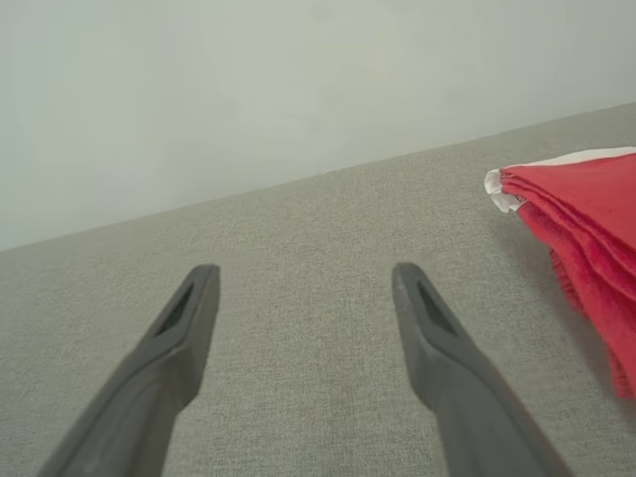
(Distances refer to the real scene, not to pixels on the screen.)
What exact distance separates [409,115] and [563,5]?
8.15 inches

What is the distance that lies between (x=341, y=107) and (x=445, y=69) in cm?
13.5

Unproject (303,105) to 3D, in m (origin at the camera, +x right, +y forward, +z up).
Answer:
(-0.019, 0.555, 0.172)

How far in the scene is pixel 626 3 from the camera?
468 millimetres

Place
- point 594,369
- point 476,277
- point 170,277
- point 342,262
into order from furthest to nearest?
point 170,277 > point 342,262 > point 476,277 > point 594,369

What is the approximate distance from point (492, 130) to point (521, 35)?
117mm

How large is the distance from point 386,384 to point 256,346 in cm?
8.1

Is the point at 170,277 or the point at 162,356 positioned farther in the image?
the point at 170,277

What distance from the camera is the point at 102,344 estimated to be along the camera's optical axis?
0.292 meters

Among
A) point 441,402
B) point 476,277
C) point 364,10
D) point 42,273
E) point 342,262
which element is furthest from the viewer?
point 364,10

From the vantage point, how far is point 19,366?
0.982 feet

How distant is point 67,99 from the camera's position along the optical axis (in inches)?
22.28

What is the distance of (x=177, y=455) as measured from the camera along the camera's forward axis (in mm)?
216

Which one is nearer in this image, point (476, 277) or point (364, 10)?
point (476, 277)

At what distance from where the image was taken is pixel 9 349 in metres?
0.318

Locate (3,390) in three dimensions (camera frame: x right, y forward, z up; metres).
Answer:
(-0.210, 0.285, -0.102)

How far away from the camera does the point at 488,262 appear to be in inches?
10.30

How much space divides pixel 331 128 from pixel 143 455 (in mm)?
538

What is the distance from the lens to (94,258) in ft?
1.332

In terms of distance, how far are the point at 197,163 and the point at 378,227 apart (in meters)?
0.374

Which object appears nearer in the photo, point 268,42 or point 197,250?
point 197,250

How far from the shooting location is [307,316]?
0.866ft

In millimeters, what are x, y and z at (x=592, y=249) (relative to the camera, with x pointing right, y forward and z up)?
(116, 182, -5)
